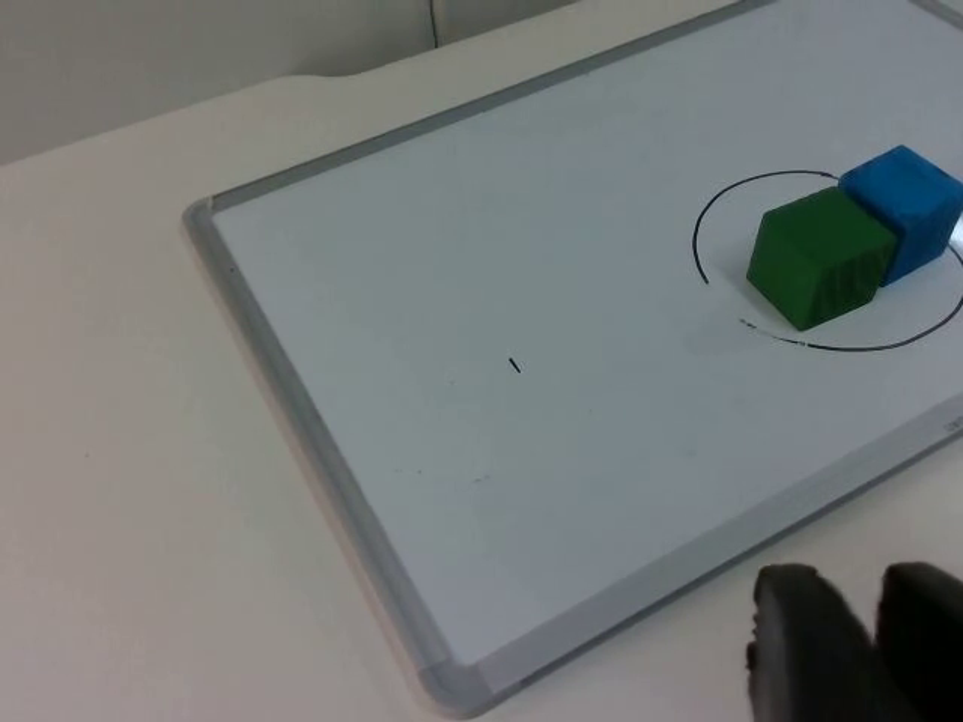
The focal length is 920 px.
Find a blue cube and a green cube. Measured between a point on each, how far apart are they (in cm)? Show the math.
Blue cube: pixel (911, 196), depth ≈ 49.9 cm
Green cube: pixel (823, 251), depth ≈ 47.8 cm
Offset across the image ≈ 6.3 cm
Depth offset = 49.9 - 47.8 = 2.1 cm
Straight-line distance = sqrt(offset across the image^2 + depth offset^2) = sqrt(6.3^2 + 2.1^2) = 6.6 cm
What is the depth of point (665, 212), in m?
0.583
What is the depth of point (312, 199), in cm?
61.5
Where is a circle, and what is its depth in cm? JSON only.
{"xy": [930, 289], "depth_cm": 52.5}
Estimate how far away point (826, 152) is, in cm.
61.2
